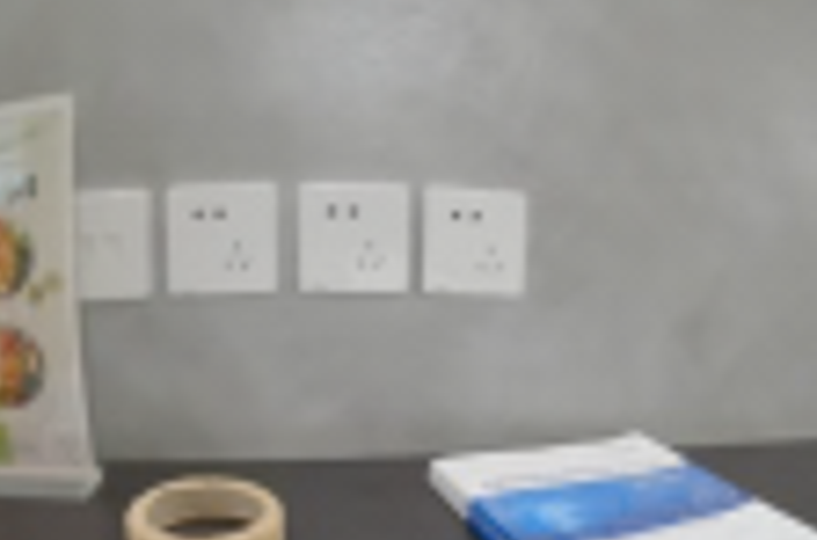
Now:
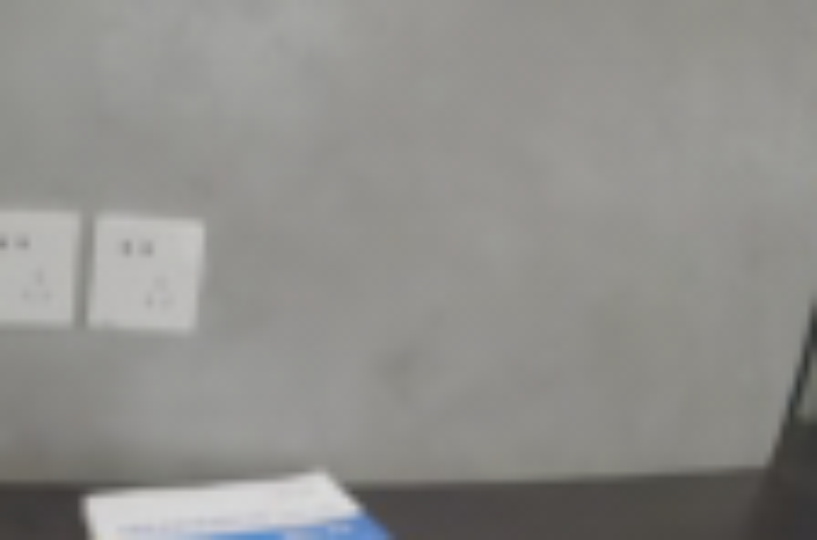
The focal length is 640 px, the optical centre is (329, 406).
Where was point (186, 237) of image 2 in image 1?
[511, 206]
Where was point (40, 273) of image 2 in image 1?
[371, 241]
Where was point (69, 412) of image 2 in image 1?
[400, 381]
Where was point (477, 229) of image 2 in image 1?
[742, 197]
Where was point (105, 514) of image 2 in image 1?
[462, 471]
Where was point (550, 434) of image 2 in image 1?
[812, 394]
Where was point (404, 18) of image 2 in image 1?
[654, 7]
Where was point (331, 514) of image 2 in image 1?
[662, 465]
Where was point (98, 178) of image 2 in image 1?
[422, 150]
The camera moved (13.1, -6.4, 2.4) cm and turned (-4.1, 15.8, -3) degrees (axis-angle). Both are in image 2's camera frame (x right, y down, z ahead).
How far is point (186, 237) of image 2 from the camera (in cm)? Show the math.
In image 1: (511, 206)
Lens distortion: too large to triangulate
Depth by eye ~ 48.5 cm
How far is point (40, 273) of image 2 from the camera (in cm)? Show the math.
In image 1: (371, 241)
Lens distortion: too large to triangulate
Depth by eye ~ 45.7 cm
